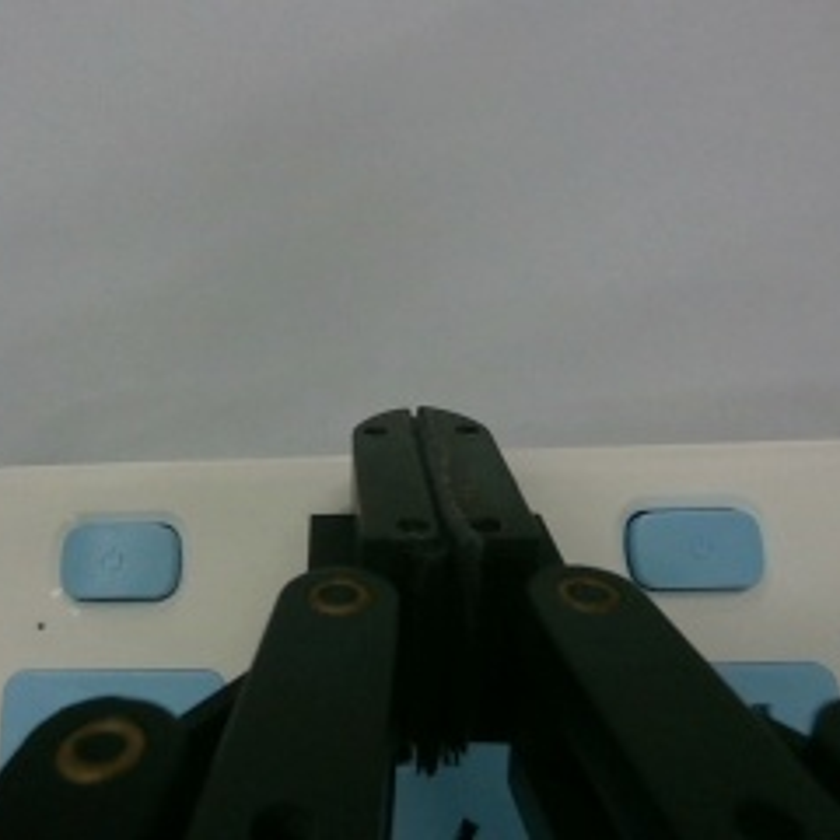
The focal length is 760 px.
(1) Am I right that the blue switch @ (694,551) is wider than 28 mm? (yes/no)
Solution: No.
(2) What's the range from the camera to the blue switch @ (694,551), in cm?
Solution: About 11.0 cm.
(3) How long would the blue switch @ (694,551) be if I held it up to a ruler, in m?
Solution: Best guess, 0.019 m.
